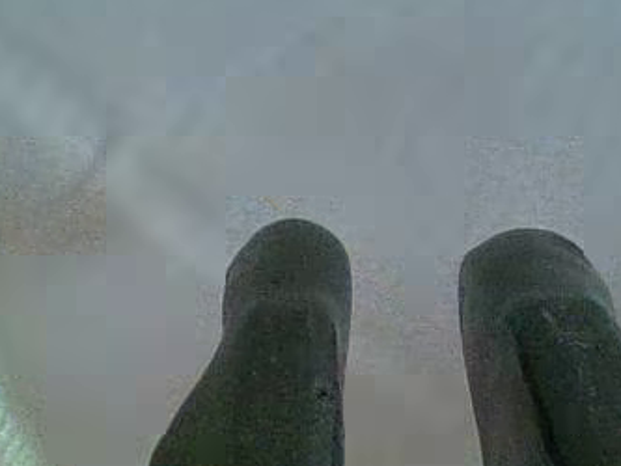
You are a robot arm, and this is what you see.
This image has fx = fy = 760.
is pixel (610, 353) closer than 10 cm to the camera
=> yes
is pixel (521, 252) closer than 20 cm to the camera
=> yes
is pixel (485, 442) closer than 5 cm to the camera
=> no
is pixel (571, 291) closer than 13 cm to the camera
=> yes
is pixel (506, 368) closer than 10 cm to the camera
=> yes
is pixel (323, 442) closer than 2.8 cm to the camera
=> no
